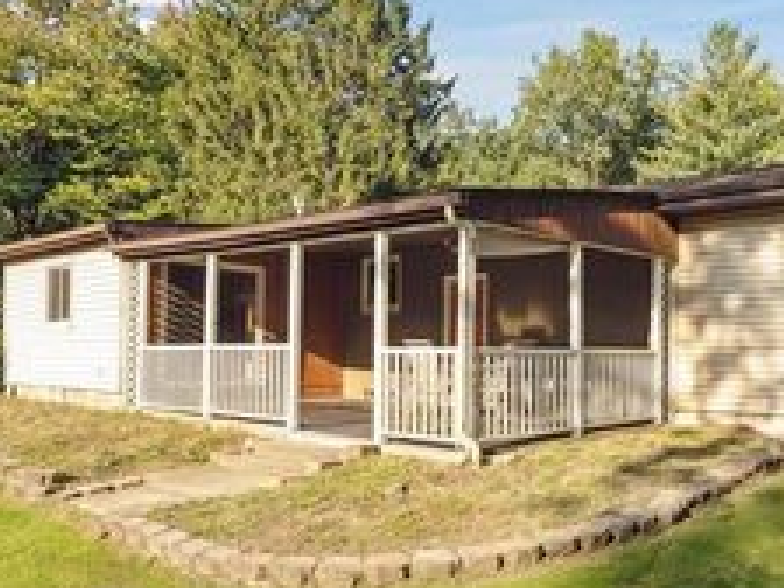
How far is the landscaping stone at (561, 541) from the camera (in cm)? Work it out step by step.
Edge pixels: (539, 547), (581, 539)
Physical size ≈ 31.2 cm
Size in the image = √((581 − 539)² + (547 − 539)²) = 43 px
Focal length ≈ 890 px
Depth = focal length × physical size ÷ size in the image = 890 × 31.2 ÷ 43 = 645.8 cm
